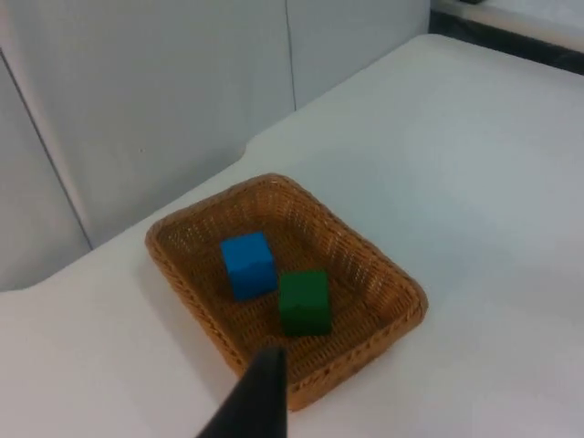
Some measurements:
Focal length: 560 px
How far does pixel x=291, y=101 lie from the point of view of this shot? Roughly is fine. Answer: 92 cm
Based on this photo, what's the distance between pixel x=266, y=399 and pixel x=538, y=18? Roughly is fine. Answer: 119 cm
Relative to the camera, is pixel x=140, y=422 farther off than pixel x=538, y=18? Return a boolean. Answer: false
